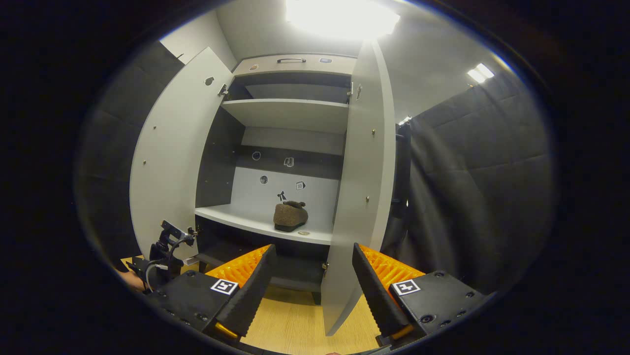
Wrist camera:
- How far is the surface at (445,209) from me, looking through this camera?
A. 25 cm
B. 71 cm
C. 119 cm
D. 42 cm
- B.
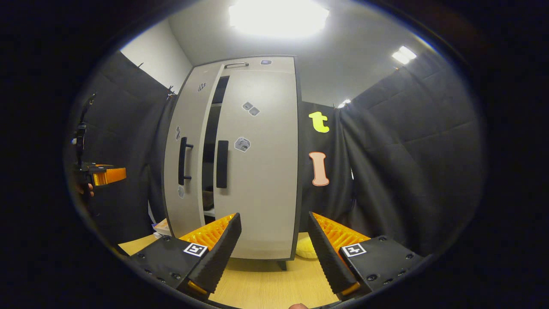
- How far is the surface at (209,60) from me, looking through this camera?
A. 45 cm
B. 22 cm
C. 10 cm
D. 5 cm
- A.
